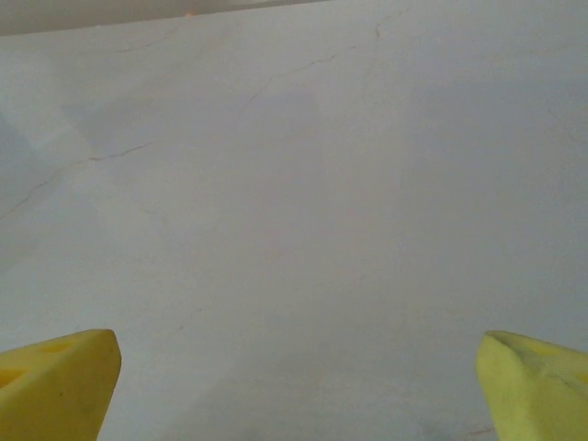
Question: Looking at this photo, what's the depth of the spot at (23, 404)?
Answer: 0.064 m

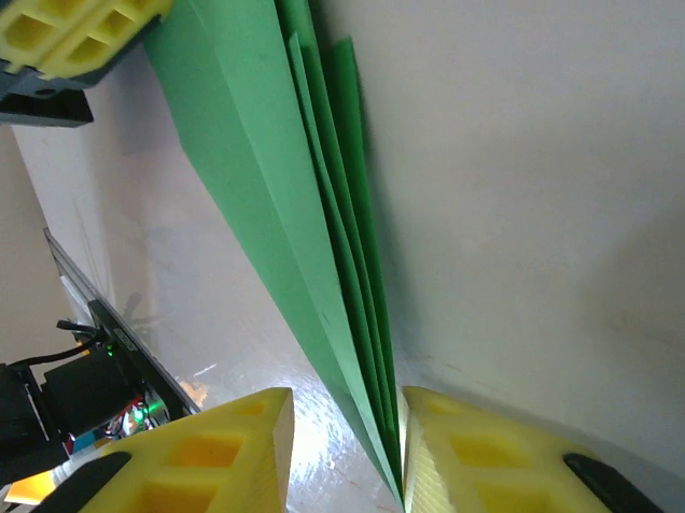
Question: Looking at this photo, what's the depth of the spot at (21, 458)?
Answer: 0.297 m

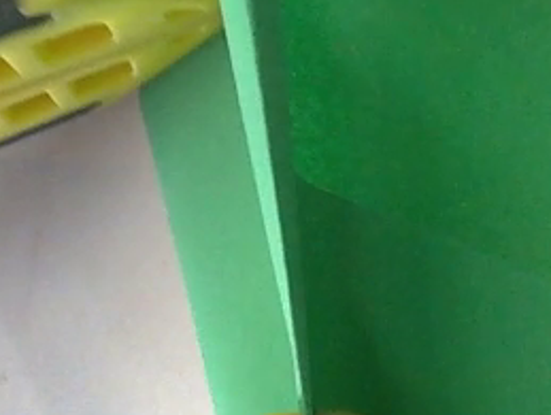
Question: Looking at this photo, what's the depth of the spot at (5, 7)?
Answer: 0.095 m

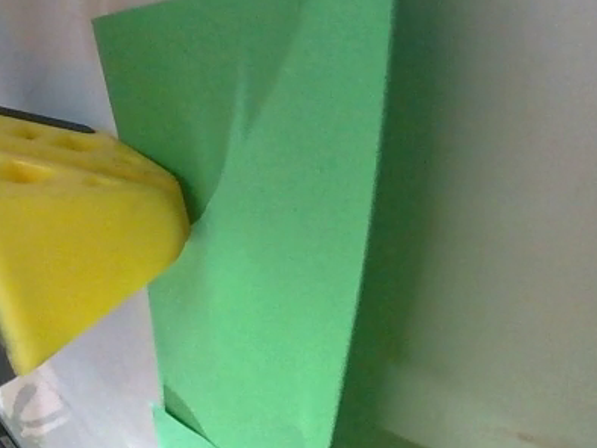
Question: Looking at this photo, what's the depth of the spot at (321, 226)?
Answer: 0.095 m

